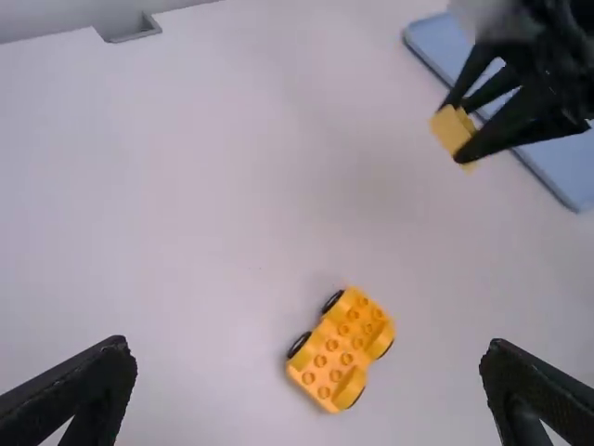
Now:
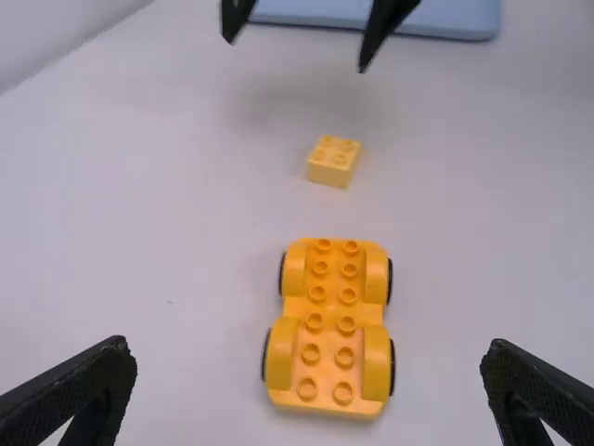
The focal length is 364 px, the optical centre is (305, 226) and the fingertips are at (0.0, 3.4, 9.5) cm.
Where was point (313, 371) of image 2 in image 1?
[316, 370]
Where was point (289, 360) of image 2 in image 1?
[309, 359]
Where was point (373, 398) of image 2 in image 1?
[336, 404]
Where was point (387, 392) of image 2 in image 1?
[346, 407]
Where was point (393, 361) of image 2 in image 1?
[359, 395]
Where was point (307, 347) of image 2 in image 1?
[321, 356]
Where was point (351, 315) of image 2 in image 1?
[353, 355]
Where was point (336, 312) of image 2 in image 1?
[346, 348]
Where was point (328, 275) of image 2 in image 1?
[355, 322]
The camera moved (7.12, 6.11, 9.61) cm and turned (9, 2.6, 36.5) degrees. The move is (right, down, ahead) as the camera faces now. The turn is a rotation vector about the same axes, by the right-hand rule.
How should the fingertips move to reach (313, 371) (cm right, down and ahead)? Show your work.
Same point in image 1: (316, 370)
Lens distortion: small
With the camera's turn undone = (316, 370) rotated by (-9, -2.6, -36.5) degrees = (408, 403)
Shift in x = 408 − 313 = 95 px
Pixels from centre = 408 − 305 = 103 px
Depth = (focal length × move right − pixels from centre × move ahead) ÷ shift = (364 × 7.12 − 103 × 9.61) ÷ 95 = (2591.68 − 989.83) ÷ 95 = 1601.85 ÷ 95 = 16.9 cm
Right of the camera = (x − centre x) × depth ÷ focal length = (313 − 305) × 16.9 ÷ 364 = 0.4 cm
Down from the camera = (y − centre y) × depth ÷ focal length = (371 − 226) × 16.9 ÷ 364 = 6.7 cm
Offset = (right, down, depth) − fingertips = (0.4, 6.7, 16.9) − (0.0, 3.4, 9.5) = (0.4, 3.3, 7.4) cm
Between the fingers? no
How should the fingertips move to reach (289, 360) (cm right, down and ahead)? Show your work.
Same point in image 1: (309, 359)
Lens distortion: small
With the camera's turn undone = (309, 359) rotated by (-9, -2.6, -36.5) degrees = (395, 398)
Shift in x = 395 − 289 = 106 px
Pixels from centre = 395 − 305 = 90 px
Depth = (focal length × move right − pixels from centre × move ahead) ÷ shift = (364 × 7.12 − 90 × 9.61) ÷ 106 = (2591.68 − 864.9) ÷ 106 = 1726.78 ÷ 106 = 16.3 cm
Right of the camera = (x − centre x) × depth ÷ focal length = (289 − 305) × 16.3 ÷ 364 = -0.7 cm
Down from the camera = (y − centre y) × depth ÷ focal length = (360 − 226) × 16.3 ÷ 364 = 6.0 cm
Offset = (right, down, depth) − fingertips = (-0.7, 6.0, 16.3) − (0.0, 3.4, 9.5) = (-0.7, 2.6, 6.8) cm
Between the fingers? no
